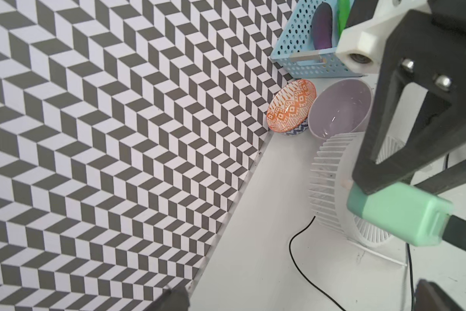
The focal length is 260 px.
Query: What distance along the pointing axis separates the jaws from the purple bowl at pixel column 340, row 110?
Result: About 0.370 m.
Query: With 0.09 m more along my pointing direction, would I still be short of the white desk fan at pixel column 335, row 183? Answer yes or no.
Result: Yes.
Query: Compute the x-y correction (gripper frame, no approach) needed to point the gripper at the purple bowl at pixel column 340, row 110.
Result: Right: 0.123 m, down: 0.065 m.
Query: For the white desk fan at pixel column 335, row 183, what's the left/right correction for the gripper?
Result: Right: 0.070 m.
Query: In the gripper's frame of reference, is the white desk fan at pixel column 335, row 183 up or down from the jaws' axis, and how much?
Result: Down: 0.074 m.
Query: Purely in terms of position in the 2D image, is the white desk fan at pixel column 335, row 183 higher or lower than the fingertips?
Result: Higher.
